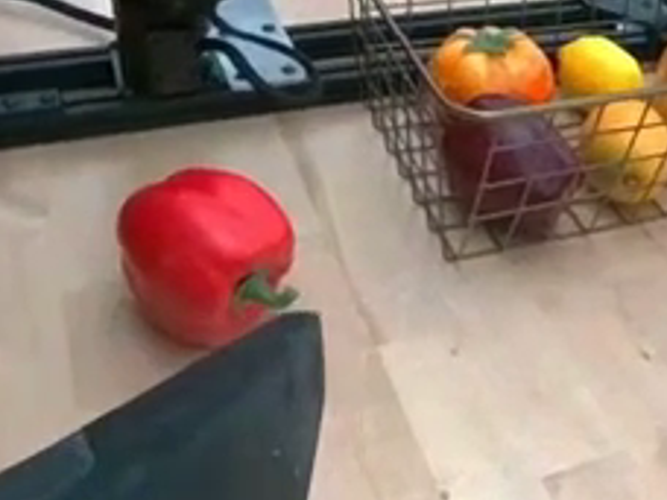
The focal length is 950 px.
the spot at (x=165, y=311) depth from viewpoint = 471mm
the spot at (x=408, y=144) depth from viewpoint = 616mm
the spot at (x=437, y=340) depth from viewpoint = 495mm
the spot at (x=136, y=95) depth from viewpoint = 617mm
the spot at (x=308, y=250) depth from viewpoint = 545mm
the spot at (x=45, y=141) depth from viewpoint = 608mm
